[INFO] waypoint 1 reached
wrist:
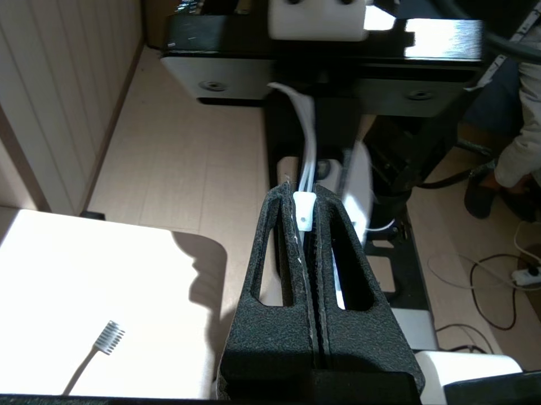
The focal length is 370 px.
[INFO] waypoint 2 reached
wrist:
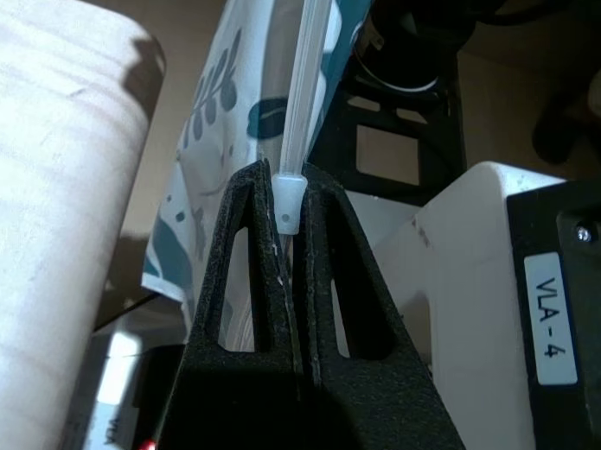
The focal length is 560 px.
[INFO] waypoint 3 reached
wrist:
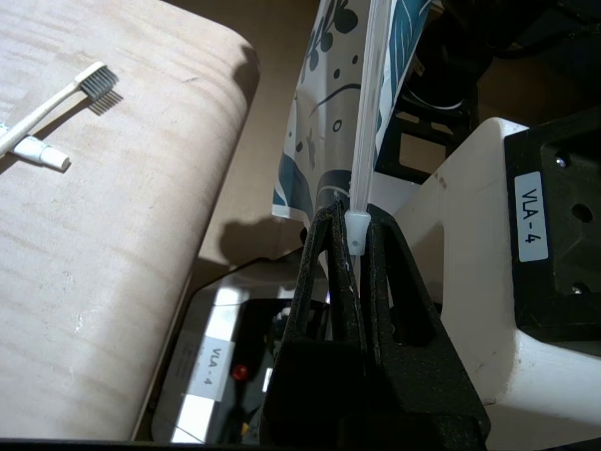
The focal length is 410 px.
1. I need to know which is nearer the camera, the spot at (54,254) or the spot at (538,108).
the spot at (54,254)
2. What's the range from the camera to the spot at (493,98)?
145.2 cm
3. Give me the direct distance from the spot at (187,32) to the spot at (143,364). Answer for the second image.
86.4 cm
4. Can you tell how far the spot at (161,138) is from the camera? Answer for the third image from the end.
142.0 cm
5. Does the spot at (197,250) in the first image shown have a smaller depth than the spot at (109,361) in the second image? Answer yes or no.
yes
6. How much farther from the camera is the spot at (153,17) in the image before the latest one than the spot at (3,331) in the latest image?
106.8 cm
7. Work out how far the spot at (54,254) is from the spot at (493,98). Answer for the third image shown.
155.6 cm
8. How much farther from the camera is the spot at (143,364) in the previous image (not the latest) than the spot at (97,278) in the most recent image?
48.3 cm
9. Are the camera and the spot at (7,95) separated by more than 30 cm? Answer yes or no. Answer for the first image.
yes
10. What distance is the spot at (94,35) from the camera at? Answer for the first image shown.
109.8 cm
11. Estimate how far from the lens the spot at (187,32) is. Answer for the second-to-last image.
129.8 cm
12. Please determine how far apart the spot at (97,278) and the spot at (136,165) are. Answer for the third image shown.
7.8 cm
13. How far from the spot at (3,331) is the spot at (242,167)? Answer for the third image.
95.4 cm
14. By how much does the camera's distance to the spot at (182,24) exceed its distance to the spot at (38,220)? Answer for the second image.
103.7 cm
